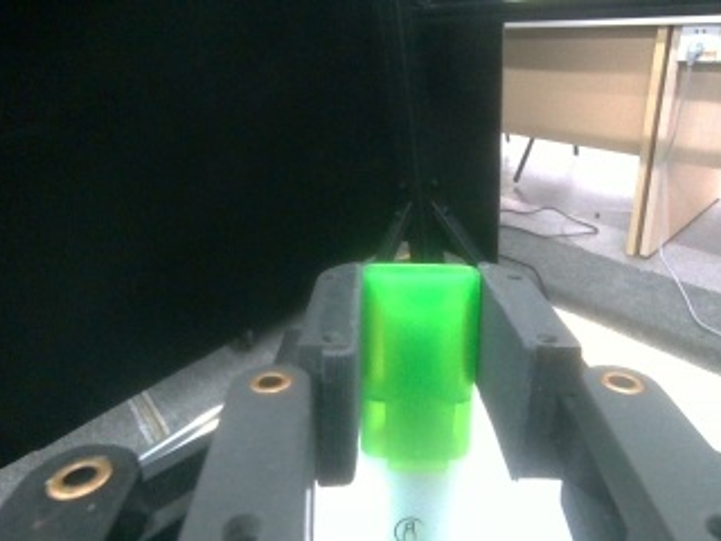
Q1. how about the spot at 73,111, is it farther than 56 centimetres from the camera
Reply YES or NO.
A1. YES

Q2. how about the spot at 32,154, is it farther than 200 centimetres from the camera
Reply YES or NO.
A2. NO

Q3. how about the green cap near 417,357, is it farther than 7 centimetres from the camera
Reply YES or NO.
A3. YES

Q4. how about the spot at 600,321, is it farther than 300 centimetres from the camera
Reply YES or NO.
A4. NO

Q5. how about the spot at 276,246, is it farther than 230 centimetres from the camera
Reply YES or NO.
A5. NO

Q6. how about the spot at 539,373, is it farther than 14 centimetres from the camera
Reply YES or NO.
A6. NO

